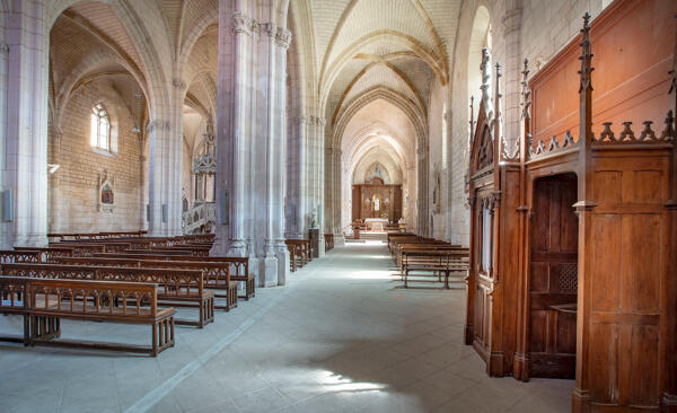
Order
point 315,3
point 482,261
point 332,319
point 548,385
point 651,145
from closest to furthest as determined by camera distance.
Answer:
point 651,145 → point 548,385 → point 482,261 → point 332,319 → point 315,3

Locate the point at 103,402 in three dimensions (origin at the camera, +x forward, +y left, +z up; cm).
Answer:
(306, 203, -169)

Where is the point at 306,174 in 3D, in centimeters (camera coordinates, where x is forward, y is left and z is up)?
(1698, 154, 154)

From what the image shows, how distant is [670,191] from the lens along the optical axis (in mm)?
2871

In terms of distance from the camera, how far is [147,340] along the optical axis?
15.4ft

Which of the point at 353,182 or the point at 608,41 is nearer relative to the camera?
the point at 608,41

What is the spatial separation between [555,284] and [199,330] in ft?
15.6

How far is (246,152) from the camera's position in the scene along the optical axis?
934 cm

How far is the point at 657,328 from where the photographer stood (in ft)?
9.70

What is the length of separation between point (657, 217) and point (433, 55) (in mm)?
17496

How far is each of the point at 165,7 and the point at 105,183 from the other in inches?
478

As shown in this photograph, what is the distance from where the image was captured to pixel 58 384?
3.38 metres

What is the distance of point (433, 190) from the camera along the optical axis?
67.3 feet

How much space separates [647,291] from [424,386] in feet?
6.88

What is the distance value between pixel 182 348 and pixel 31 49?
1011cm

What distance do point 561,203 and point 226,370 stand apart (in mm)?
4132

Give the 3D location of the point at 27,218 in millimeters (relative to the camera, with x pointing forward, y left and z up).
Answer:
(9562, 8370, -319)

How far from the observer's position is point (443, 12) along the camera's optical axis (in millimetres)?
16188

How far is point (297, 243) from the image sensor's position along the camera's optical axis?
44.2ft

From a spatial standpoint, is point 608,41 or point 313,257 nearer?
point 608,41

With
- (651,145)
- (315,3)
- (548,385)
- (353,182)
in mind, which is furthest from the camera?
(353,182)

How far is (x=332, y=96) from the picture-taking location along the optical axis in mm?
25641

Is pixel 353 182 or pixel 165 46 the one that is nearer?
pixel 165 46
